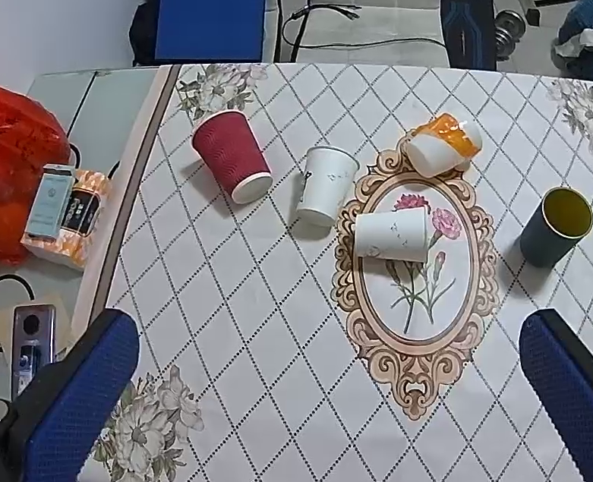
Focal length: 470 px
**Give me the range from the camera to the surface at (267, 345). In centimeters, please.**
56.1 centimeters.

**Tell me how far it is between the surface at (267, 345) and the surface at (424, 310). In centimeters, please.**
19.7 centimeters.

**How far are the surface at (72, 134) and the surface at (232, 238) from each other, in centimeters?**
37.5 centimeters.

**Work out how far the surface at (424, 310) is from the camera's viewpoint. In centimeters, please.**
56.3 centimeters.

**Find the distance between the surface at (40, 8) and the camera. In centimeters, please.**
78.7 centimeters.

